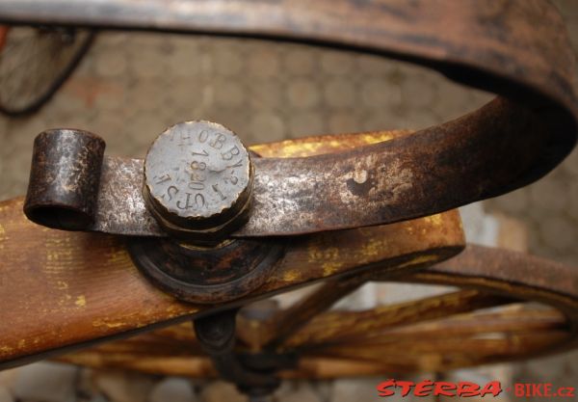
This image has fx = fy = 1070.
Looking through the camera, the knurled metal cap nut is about 42cm away.
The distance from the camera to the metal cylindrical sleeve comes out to 41cm.
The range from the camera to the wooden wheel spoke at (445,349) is 73cm.
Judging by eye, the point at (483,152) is 42cm from the camera.
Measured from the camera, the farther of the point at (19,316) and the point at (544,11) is the point at (19,316).
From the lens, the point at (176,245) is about 45cm away.
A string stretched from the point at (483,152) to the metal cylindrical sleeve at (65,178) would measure 16cm.
